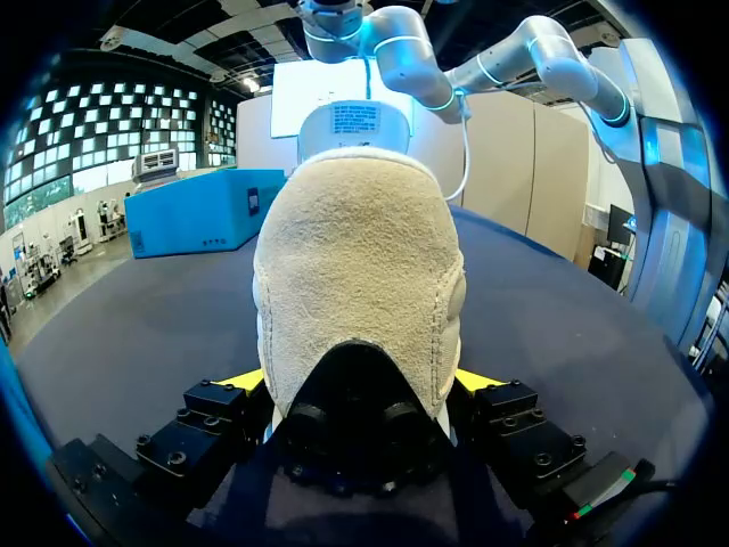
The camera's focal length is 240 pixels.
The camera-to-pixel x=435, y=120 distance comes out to 177 cm.
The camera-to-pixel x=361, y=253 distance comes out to 7 cm.
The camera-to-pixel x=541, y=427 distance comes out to 5 cm.
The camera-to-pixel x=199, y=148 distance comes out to 447 cm.
